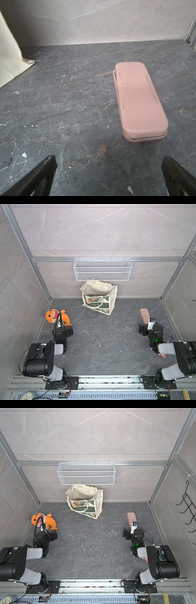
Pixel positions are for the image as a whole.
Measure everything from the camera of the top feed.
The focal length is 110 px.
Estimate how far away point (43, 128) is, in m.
0.193
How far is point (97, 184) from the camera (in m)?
0.143
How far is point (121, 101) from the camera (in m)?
0.188
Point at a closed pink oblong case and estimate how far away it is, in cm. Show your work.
Position in the image: (139, 100)
Endpoints: (117, 105), (158, 97)
Size in the image = sqrt((158 - 117)^2 + (105 - 97)^2) = 42 px
Real size ≈ 7.2 cm
Depth = focal length * real size / size in the image = 110 * 7.2 / 42 = 18.9 cm
